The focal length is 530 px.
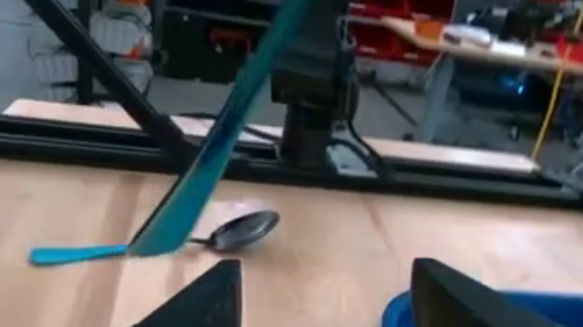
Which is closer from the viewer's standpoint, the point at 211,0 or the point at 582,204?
the point at 582,204

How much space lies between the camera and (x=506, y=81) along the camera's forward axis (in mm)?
3094

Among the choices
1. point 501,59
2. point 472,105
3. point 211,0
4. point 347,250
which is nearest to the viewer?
point 347,250

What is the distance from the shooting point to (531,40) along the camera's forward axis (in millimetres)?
2508

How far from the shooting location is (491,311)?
79mm

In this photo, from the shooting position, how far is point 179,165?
0.54m

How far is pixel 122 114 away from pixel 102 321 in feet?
1.18

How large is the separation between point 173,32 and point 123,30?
971mm

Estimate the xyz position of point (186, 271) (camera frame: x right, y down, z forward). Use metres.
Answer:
(-0.079, 0.082, 0.393)

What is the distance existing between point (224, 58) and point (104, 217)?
3.15 m

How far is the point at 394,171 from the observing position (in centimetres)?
61.4

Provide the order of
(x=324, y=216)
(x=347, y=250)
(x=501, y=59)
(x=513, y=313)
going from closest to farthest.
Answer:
1. (x=513, y=313)
2. (x=347, y=250)
3. (x=324, y=216)
4. (x=501, y=59)

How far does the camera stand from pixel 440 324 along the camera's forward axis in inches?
3.54

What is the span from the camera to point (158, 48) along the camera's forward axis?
11.275ft

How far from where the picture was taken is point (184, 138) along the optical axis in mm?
542

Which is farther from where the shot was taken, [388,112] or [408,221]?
[388,112]

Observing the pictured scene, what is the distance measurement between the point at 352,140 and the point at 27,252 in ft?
1.18

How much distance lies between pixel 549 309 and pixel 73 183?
0.42 m

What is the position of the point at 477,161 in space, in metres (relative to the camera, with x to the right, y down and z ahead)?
(0.247, -0.001, 0.719)

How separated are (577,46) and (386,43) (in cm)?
167.3

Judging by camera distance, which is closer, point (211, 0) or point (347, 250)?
point (347, 250)

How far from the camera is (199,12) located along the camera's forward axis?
3394mm

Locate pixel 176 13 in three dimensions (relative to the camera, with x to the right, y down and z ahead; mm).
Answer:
(-731, -942, 3380)
